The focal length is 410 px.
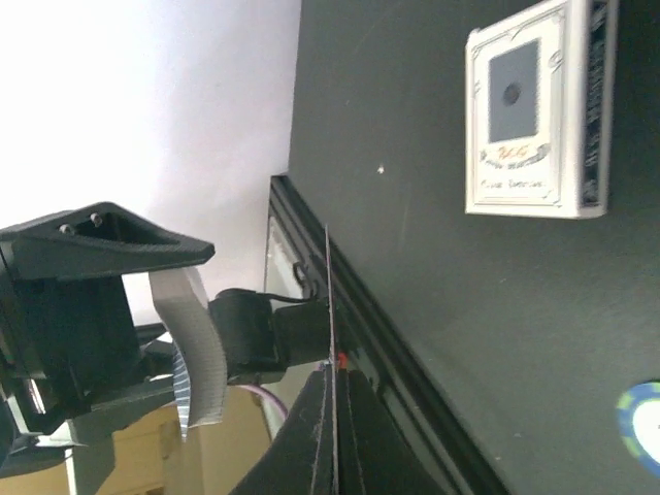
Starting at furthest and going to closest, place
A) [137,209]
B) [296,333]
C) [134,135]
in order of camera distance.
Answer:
[137,209]
[134,135]
[296,333]

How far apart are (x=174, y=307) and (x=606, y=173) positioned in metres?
0.18

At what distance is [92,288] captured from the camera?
20.4 cm

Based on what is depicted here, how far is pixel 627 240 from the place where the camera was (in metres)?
0.16

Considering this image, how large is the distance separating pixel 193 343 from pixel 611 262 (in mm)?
173

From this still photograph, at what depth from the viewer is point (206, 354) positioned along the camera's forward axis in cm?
15.6

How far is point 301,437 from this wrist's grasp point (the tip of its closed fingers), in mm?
33

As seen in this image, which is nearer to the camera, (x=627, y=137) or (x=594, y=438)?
(x=627, y=137)

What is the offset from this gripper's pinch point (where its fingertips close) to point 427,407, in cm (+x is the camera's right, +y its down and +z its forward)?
(7.5, 8.9, 21.3)

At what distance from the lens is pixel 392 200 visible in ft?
1.07

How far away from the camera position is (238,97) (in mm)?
572

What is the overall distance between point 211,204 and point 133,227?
1.492 feet

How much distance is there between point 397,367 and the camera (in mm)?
332

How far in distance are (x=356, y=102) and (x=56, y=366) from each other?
0.30 metres

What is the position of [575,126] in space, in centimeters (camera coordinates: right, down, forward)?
(9.9, -4.9, 15.8)

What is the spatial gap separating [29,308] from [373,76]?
288 mm

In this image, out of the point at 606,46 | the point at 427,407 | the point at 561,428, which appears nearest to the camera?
the point at 606,46

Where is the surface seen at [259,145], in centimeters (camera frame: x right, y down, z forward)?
(-10.2, -15.9, 62.2)

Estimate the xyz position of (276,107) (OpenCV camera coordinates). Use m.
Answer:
(-0.073, -0.210, 0.599)

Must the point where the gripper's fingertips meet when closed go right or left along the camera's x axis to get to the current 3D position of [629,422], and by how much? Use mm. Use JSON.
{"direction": "right", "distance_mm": 122}

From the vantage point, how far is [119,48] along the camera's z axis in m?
0.49

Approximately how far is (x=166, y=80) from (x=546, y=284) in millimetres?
514

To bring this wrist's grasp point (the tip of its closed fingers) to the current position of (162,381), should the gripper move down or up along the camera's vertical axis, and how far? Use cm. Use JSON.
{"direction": "down", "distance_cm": 3.3}

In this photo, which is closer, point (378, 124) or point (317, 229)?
point (378, 124)

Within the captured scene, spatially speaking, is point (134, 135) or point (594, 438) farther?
point (134, 135)

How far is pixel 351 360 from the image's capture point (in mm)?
404

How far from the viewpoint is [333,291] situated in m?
0.42
